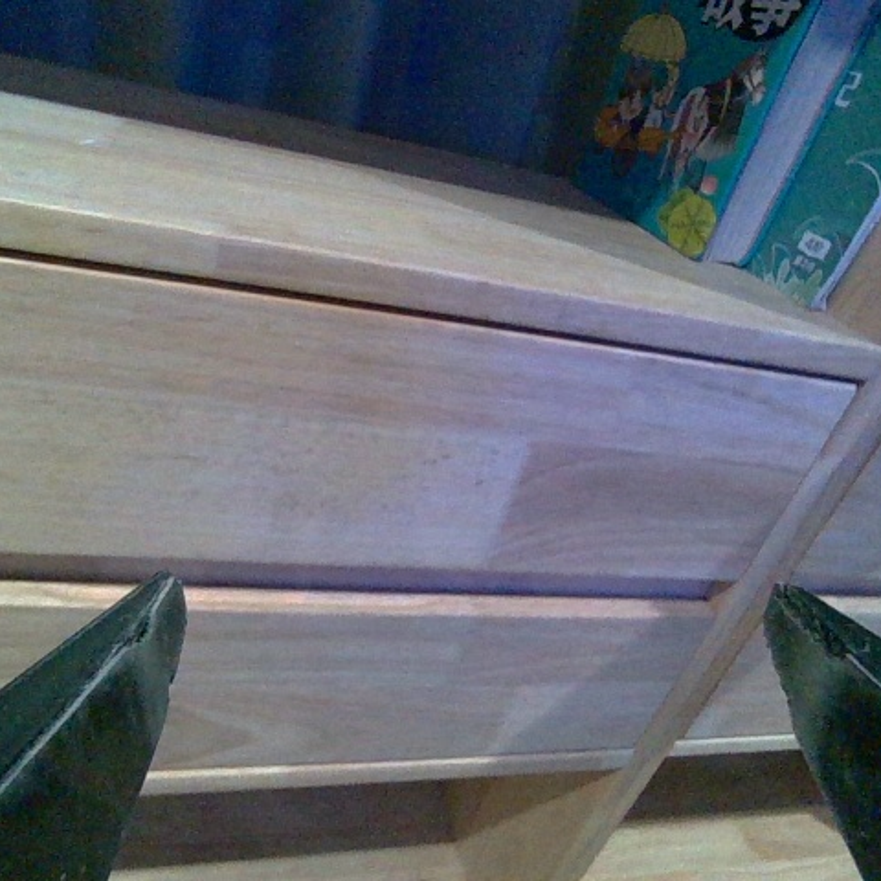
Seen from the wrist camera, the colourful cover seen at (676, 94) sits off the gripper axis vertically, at 3.6 centimetres up.
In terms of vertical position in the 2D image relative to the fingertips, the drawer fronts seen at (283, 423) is further up.
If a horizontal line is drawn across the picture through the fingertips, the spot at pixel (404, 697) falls below it.
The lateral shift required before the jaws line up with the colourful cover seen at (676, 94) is 15.3 centimetres right.
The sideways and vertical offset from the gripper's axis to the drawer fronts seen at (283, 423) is 6.0 centimetres left and 7.2 centimetres down.
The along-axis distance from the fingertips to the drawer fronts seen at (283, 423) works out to 19.1 centimetres.
